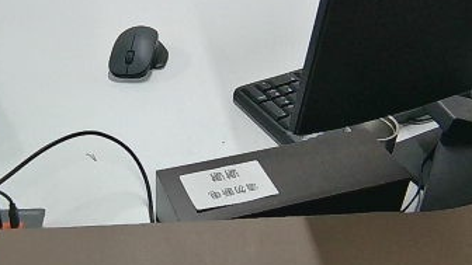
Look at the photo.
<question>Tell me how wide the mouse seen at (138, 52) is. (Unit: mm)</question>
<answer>About 79 millimetres.</answer>
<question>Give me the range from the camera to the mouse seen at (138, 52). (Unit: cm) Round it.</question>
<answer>85 centimetres from the camera.</answer>
